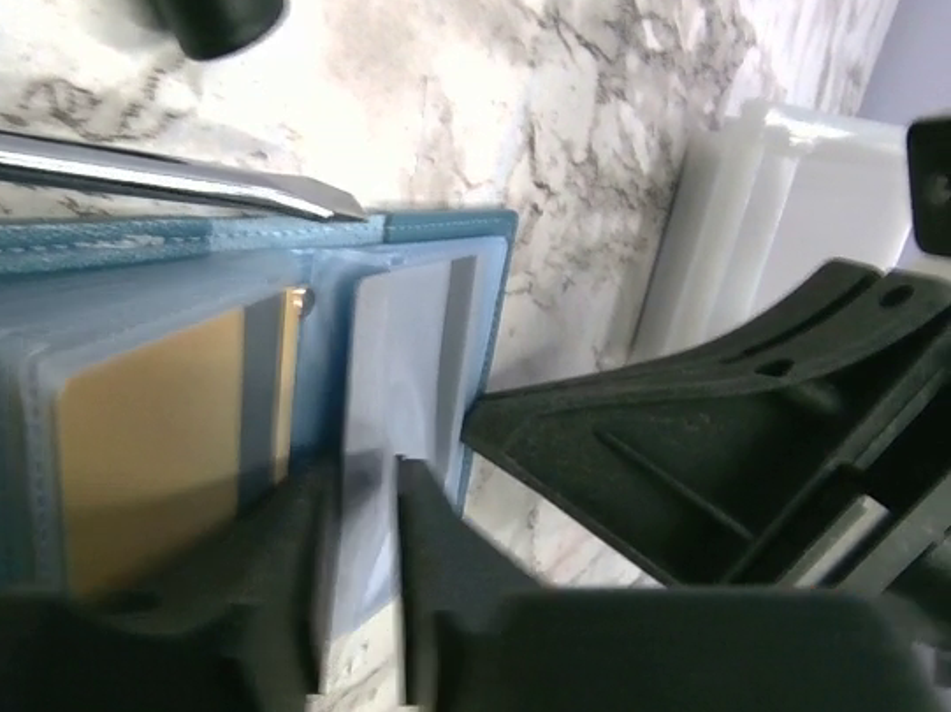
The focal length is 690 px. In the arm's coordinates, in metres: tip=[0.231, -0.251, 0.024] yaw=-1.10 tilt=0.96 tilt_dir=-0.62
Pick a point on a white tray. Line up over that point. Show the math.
White tray: pixel (776, 220)
Where the gripper would land: (360, 472)
Gap right in the picture ≈ 0.203 m
Gap up in the picture ≈ 0.020 m
Picture right, in the arm's axes = (cos(yaw), sin(yaw)) = (cos(-1.10), sin(-1.10)) = (0.454, -0.891)
Picture up, in the arm's axes = (-sin(yaw), cos(yaw)) = (0.891, 0.454)
Move = gap right * picture right + gap up * picture up = 0.203 * (0.454, -0.891) + 0.020 * (0.891, 0.454) = (0.110, -0.172) m
Goal = tip + move = (0.231, -0.251) + (0.110, -0.172) = (0.341, -0.423) m
Length of the move = sqrt(0.110^2 + (-0.172)^2) = 0.204 m
Lined up before moving (within 0.02 m)? 0.204 >= 0.02, so no
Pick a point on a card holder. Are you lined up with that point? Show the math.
Card holder: pixel (2, 247)
Where the gripper would land: (360, 472)
Gap right in the picture ≈ -0.057 m
Gap up in the picture ≈ 0.063 m
Picture right, in the arm's axes = (cos(yaw), sin(yaw)) = (cos(-1.10), sin(-1.10)) = (0.454, -0.891)
Picture up, in the arm's axes = (-sin(yaw), cos(yaw)) = (0.891, 0.454)
Move = gap right * picture right + gap up * picture up = -0.057 * (0.454, -0.891) + 0.063 * (0.891, 0.454) = (0.030, 0.079) m
Goal = tip + move = (0.231, -0.251) + (0.030, 0.079) = (0.261, -0.172) m
Length of the move = sqrt(0.030^2 + 0.079^2) = 0.085 m
Lined up (within 0.02 m)? 0.085 >= 0.02, so no
